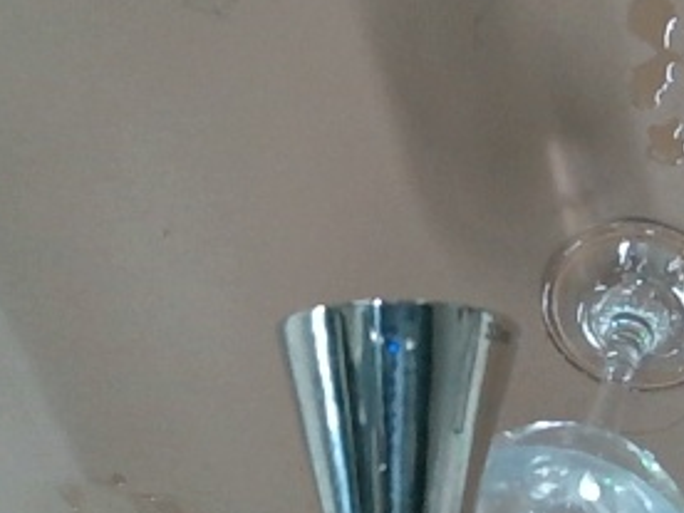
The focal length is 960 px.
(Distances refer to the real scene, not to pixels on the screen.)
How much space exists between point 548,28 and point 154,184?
6.91 inches

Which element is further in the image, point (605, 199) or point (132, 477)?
point (132, 477)

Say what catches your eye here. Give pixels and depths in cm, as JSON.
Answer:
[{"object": "shiny steel jigger", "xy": [397, 427], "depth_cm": 14.4}]

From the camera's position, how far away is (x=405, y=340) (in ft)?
0.473

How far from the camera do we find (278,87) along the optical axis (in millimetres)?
357

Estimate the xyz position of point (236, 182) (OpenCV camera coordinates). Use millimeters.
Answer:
(-40, -29, 384)

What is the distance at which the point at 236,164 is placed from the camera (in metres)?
0.380

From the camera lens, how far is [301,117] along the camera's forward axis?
35.8 cm

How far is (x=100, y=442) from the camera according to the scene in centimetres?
49.0

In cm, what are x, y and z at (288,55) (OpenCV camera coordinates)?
(-1.8, -7.1, 34.9)

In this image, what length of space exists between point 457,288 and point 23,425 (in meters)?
0.261

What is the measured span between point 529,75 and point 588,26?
2.6 cm

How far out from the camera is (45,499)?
531 mm

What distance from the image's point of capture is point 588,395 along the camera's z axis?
0.361 meters

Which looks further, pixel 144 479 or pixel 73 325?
pixel 144 479

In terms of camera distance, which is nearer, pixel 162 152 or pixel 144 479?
pixel 162 152

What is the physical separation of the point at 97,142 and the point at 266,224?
77mm

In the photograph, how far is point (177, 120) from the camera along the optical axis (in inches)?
15.04
